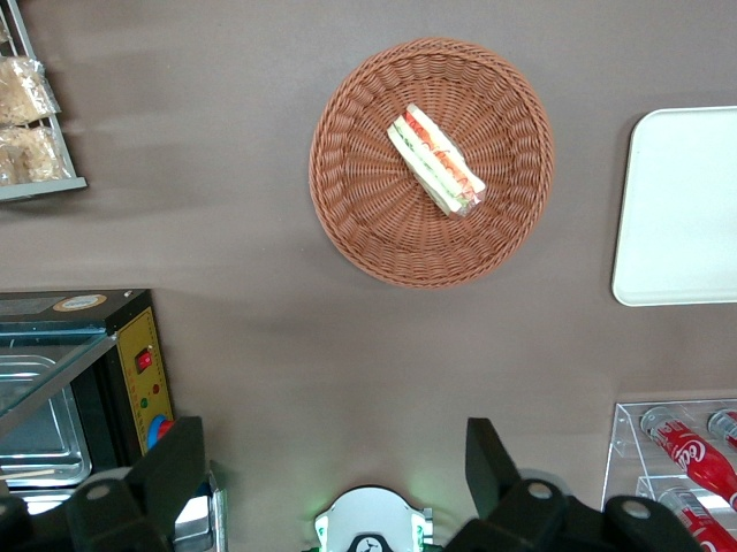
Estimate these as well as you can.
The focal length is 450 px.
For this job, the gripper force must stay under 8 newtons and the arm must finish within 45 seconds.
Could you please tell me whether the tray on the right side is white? Yes, it is white.
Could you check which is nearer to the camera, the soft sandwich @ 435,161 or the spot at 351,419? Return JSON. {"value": "soft sandwich @ 435,161"}
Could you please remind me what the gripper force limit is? 8 newtons
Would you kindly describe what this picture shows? A grey surface holds a round wicker basket with a wrapped sandwich in it, surrounded by a white tray, a clear bin of red-labelled bottles, a black and yellow oven-like appliance and a rack of bagged items, with dark gripper parts at the bottom edge.
